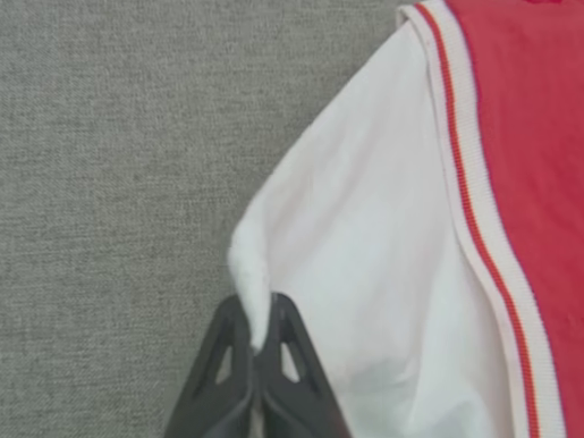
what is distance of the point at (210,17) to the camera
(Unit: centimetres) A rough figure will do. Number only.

20

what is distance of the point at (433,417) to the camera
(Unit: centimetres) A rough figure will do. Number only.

16

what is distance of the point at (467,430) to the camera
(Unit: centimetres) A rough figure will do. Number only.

16

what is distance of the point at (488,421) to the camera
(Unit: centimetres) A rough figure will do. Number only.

16

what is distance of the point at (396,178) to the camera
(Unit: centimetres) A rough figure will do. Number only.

18

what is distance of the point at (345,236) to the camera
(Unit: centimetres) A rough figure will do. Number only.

16

